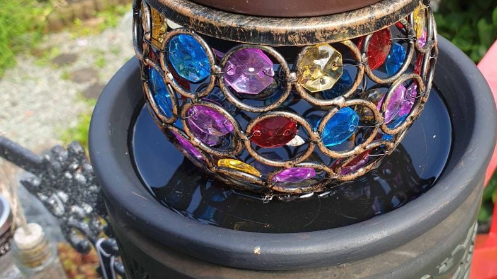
the yellow acrylic gem at (320, 68) real width:
1.9 centimeters
the purple acrylic gem at (248, 72)_width:
1.9 centimeters
